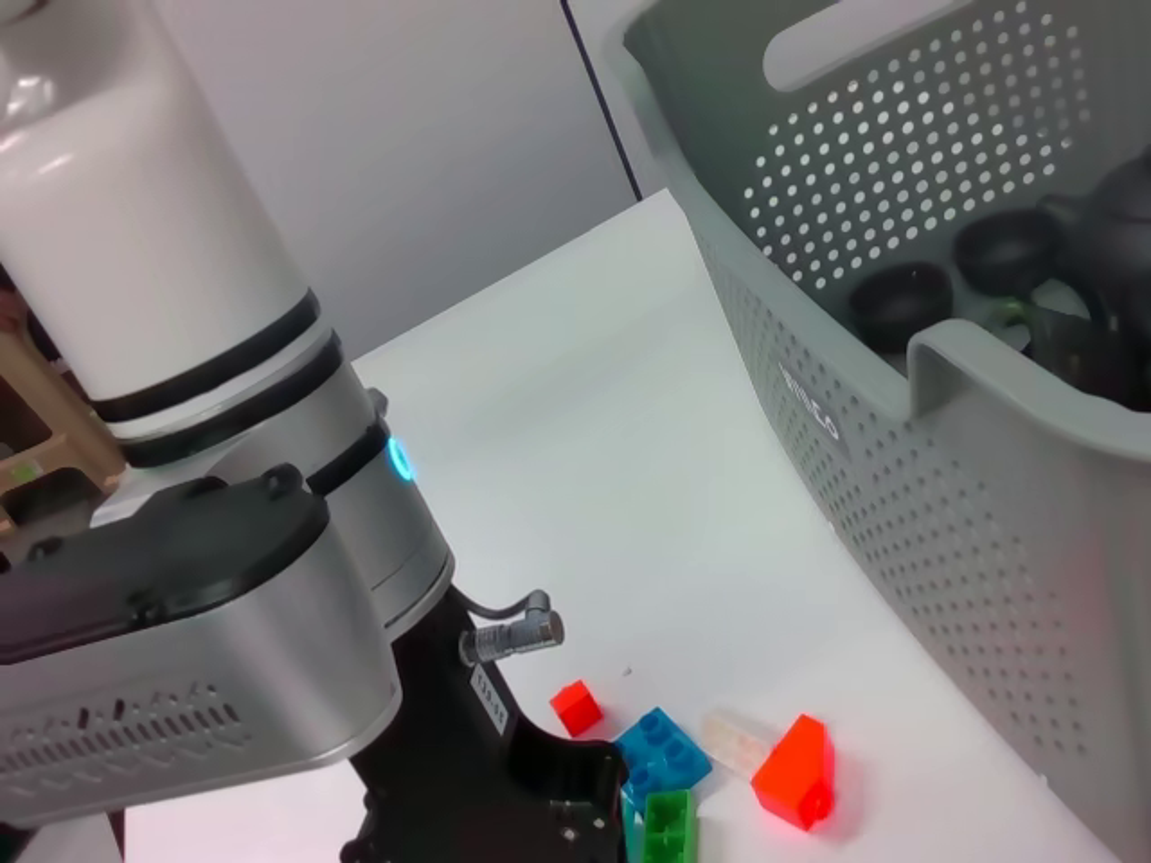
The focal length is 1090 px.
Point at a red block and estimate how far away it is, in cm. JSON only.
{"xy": [576, 705], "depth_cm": 42.4}
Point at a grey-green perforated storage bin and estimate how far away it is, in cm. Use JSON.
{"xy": [936, 452], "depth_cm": 26.7}
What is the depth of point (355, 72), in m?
0.778
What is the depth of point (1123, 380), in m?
0.453
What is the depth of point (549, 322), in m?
0.695
